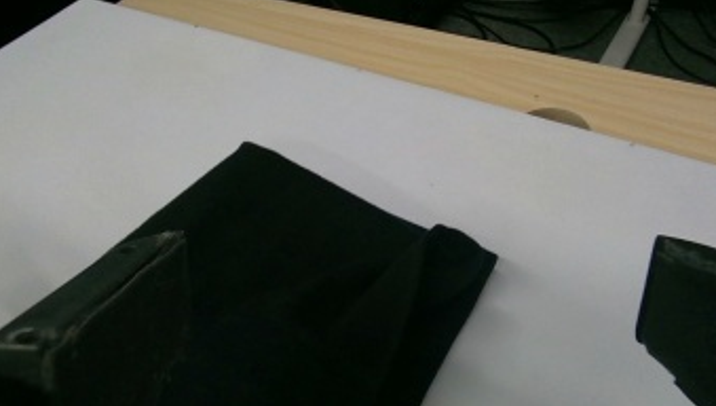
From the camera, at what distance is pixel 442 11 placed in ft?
5.29

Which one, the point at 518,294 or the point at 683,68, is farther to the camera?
the point at 683,68

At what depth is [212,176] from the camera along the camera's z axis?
287 mm

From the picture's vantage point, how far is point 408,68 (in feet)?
1.27

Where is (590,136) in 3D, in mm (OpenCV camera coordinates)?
(140, -40, 274)

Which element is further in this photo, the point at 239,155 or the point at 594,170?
the point at 239,155

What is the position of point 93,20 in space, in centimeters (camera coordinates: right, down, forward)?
(-29.1, -20.2, 51.3)

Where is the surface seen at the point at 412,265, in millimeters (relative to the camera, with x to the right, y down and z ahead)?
(23, 26, 190)

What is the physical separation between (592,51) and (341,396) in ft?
4.84

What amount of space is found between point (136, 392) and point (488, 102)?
32.2 cm

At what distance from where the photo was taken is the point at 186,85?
0.39 metres

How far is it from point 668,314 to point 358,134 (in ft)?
0.82

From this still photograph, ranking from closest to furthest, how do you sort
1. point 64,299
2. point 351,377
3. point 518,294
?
point 64,299
point 351,377
point 518,294

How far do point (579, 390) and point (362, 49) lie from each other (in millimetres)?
327

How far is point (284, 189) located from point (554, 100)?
0.679 ft

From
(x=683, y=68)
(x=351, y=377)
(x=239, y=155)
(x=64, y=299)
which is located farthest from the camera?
(x=683, y=68)

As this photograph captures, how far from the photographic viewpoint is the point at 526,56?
1.209 ft

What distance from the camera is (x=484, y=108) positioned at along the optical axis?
1.005 feet

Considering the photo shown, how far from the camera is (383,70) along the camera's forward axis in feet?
1.28

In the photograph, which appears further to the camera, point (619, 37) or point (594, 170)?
point (619, 37)

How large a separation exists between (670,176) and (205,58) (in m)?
0.37

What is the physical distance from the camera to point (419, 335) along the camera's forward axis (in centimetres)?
21.0

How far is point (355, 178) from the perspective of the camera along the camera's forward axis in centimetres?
28.8
